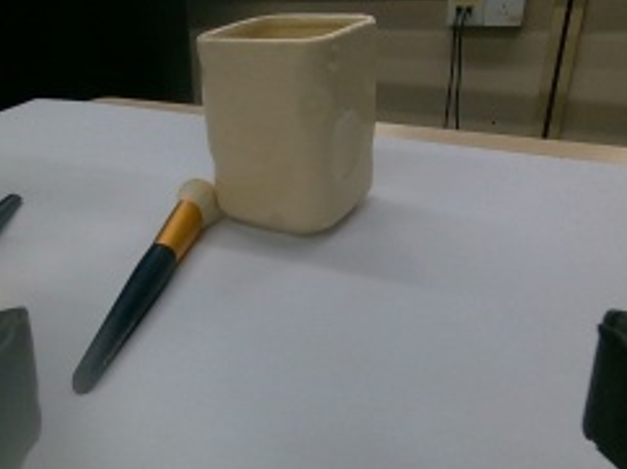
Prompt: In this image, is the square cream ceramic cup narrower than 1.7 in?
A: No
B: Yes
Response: A

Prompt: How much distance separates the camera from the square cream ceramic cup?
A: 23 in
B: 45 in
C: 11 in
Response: C

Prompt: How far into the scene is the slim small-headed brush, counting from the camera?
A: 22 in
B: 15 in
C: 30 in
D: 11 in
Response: D

